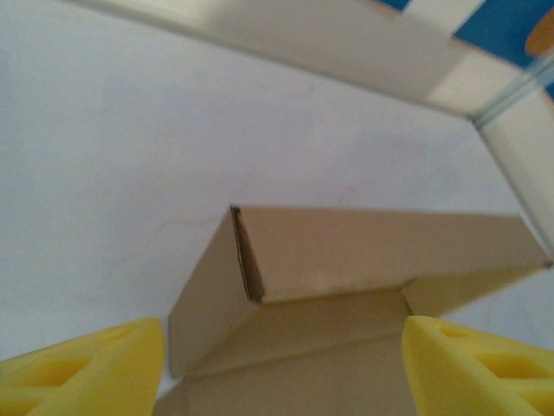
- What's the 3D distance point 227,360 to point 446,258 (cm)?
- Roughly 18.9 centimeters
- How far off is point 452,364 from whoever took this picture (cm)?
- Roughly 6.8 centimeters
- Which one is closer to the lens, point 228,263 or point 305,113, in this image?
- Point 228,263
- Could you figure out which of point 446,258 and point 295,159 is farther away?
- Point 295,159
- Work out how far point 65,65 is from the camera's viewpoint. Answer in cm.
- Roughly 35.8 centimeters
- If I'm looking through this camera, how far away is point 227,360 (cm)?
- Roughly 28.2 centimeters
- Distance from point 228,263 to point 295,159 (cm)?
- Roughly 29.3 centimeters
